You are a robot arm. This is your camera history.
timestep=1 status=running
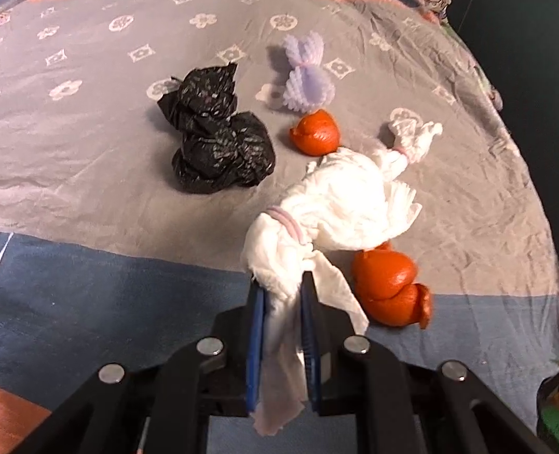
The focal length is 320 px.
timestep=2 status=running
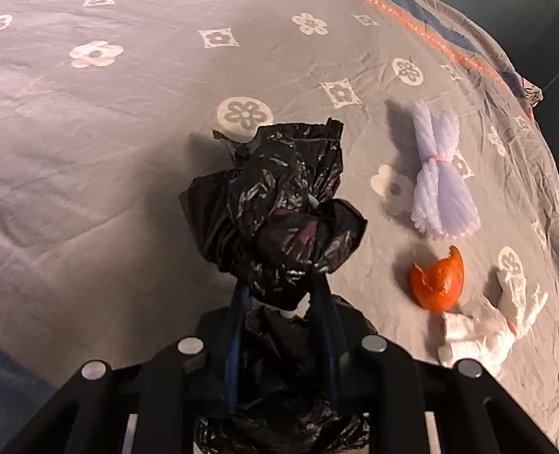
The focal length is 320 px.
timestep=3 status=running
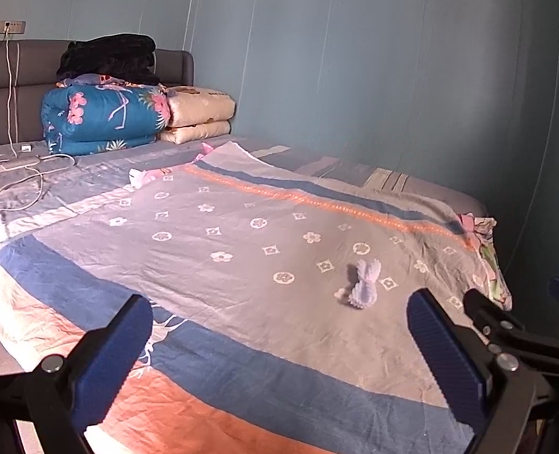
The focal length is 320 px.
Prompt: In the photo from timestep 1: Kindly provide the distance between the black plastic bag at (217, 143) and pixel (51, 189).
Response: I'd say 0.168 metres.

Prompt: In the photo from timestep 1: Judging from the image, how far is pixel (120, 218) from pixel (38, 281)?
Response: Straight line: 0.086 metres.

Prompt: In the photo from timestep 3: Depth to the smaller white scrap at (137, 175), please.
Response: Estimated at 0.998 metres.

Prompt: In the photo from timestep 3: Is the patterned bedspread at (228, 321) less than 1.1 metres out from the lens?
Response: yes

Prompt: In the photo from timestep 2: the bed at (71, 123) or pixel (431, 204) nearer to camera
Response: Should be the bed at (71, 123).

